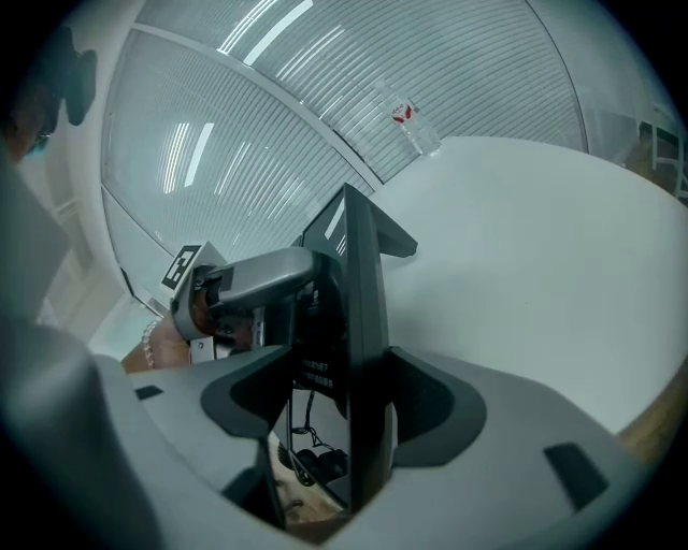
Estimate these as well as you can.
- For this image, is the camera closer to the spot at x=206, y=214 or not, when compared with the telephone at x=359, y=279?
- No.
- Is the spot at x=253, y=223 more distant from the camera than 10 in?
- Yes.
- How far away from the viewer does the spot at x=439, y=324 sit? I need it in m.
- Roughly 0.132 m.
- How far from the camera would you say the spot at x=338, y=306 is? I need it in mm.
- Approximately 101 mm.
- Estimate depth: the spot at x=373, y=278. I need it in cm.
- It's 10.5 cm away.
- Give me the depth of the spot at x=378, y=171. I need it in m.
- It's 0.482 m away.
